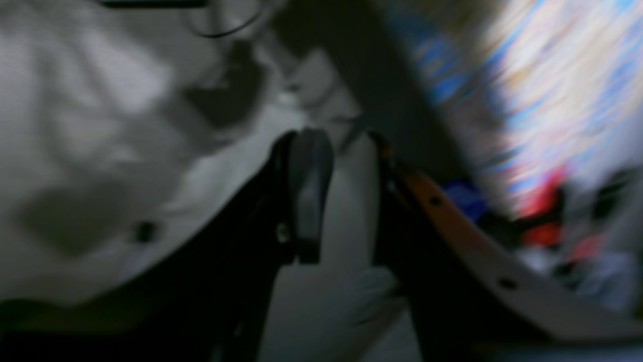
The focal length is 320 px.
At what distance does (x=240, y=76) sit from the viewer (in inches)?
5.75

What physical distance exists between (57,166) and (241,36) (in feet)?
0.308

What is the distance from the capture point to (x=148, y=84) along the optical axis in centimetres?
13.4

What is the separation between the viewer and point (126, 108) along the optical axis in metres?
0.135

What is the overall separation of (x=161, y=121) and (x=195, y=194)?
38mm

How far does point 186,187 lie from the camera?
157mm

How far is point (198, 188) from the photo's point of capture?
15.9 centimetres

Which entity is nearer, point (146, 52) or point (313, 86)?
point (146, 52)

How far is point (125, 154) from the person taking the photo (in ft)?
0.466

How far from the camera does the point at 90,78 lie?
128 millimetres

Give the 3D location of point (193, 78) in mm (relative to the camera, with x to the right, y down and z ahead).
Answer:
(-55, -44, 139)

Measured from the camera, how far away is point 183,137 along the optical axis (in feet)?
0.484

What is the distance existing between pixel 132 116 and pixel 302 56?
81mm

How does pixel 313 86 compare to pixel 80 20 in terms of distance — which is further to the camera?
pixel 313 86

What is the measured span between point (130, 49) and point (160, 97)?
0.021m

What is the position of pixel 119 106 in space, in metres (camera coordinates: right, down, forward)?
(-0.084, -0.031, 0.135)
